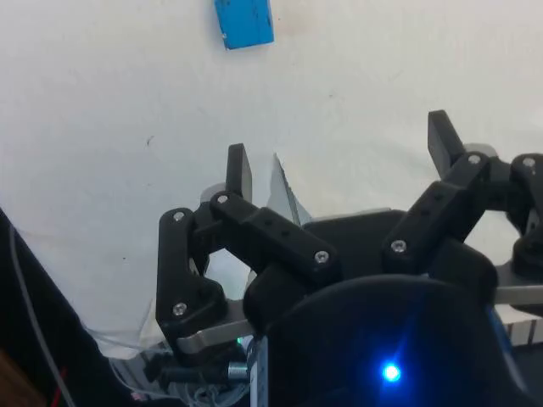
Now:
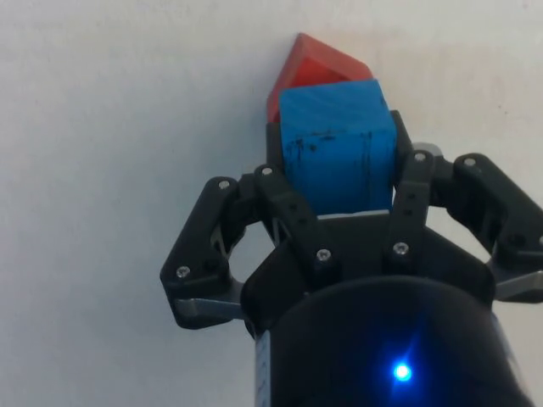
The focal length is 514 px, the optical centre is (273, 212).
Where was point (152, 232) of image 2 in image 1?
out of view
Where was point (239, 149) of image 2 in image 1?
out of view
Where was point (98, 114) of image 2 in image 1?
out of view
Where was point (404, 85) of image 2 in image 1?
out of view
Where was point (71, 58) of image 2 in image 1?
out of view
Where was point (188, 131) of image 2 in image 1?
out of view
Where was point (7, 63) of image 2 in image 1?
out of view
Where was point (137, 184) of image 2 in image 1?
out of view
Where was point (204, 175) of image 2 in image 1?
out of view
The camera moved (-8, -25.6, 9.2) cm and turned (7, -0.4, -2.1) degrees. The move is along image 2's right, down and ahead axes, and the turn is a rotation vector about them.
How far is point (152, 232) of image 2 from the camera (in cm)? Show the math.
Match in image 1: out of view, so can't triangulate
Depth by eye ~ 40.3 cm
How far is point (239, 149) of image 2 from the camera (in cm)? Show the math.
Match in image 1: out of view, so can't triangulate
Depth by eye ~ 36.4 cm
